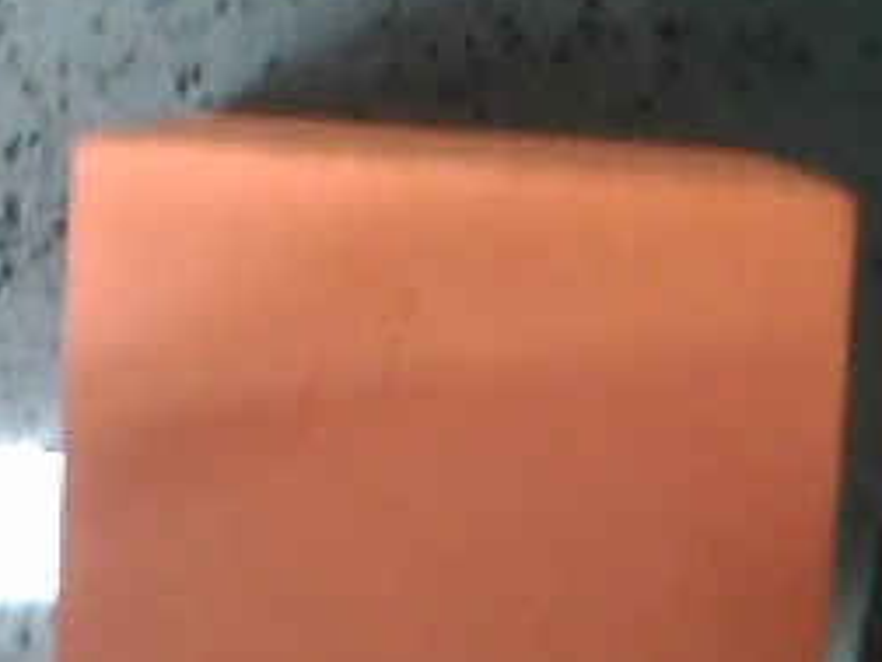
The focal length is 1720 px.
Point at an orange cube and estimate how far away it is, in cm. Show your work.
Location: (453, 422)
Edges: (64, 533), (828, 585)
Size in pixels = sqrt((828 - 64)**2 + (585 - 533)**2) = 766 px
Physical size ~ 5.9 cm
Distance = focal length * physical size / size in pixels = 1720 * 5.9 / 766 = 13.2 cm
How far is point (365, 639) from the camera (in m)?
0.134
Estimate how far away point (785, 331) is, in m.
0.129
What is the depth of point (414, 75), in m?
0.192
